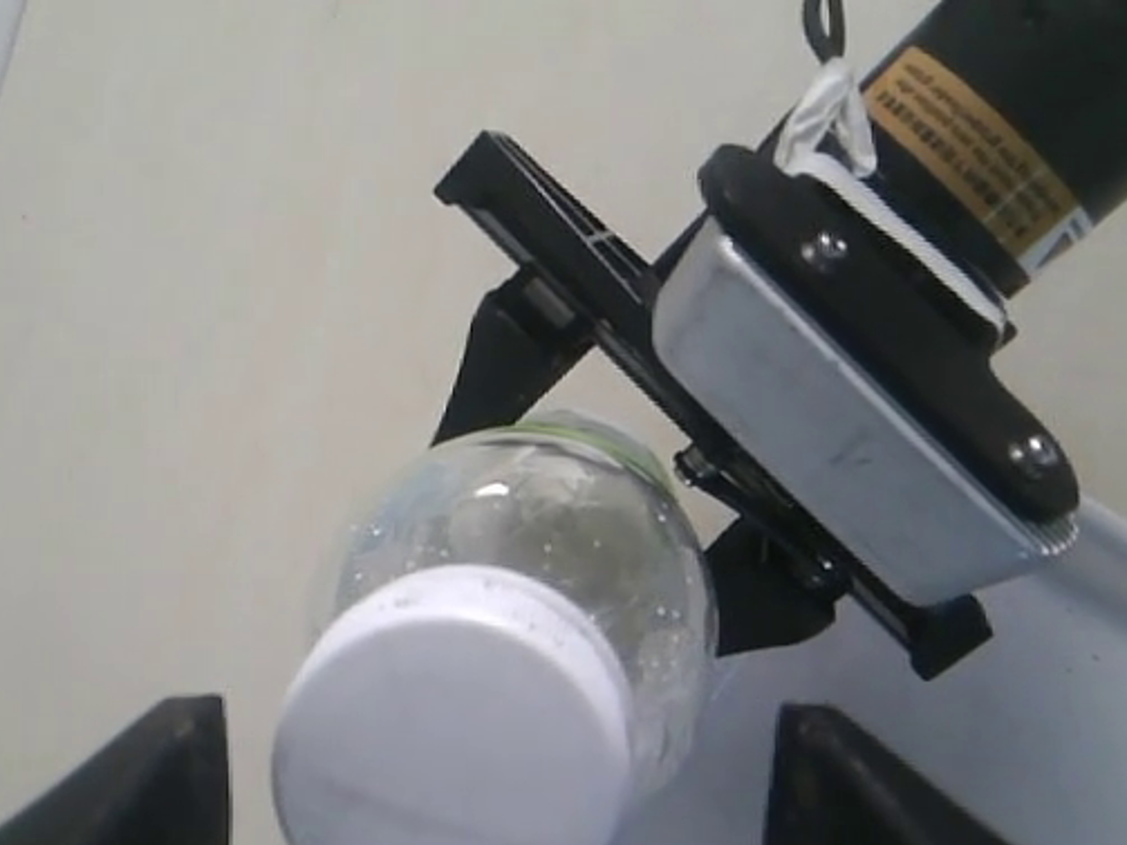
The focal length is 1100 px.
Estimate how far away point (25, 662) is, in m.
0.404
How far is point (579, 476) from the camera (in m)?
0.157
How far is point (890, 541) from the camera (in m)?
0.162
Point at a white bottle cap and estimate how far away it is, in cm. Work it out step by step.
Position in the image: (453, 749)
Opposite edges: (274, 756), (630, 756)
Size in pixels = 630 - 274 = 356 px
Actual size ≈ 3.4 cm
Distance from the camera = focal length * actual size / size in pixels = 1100 * 3.4 / 356 = 10.5 cm
